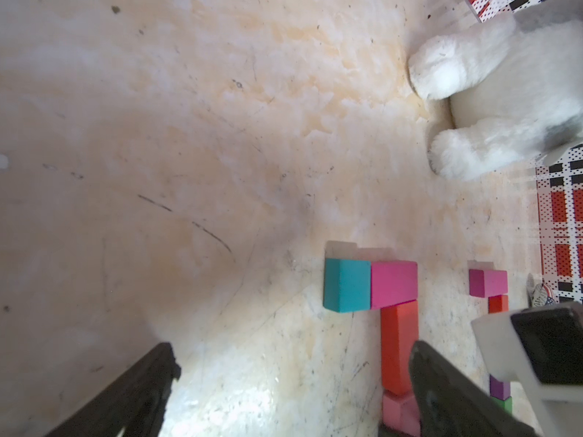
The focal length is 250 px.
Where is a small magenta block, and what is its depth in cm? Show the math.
Location: (486, 281)
Edge pixels: (488, 270), (488, 296)
Span in pixels = 296 - 270 = 26 px
True span ≈ 2.9 cm
Distance from the camera = focal length × true span / span in pixels = 250 × 2.9 / 26 = 27.9 cm
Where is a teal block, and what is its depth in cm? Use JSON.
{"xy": [348, 274], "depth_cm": 15.2}
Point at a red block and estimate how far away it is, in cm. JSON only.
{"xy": [399, 317], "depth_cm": 18.1}
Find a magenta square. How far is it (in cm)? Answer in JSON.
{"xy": [394, 275], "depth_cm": 17.9}
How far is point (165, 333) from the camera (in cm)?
10.4
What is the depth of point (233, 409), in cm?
12.0
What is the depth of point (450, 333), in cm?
25.9
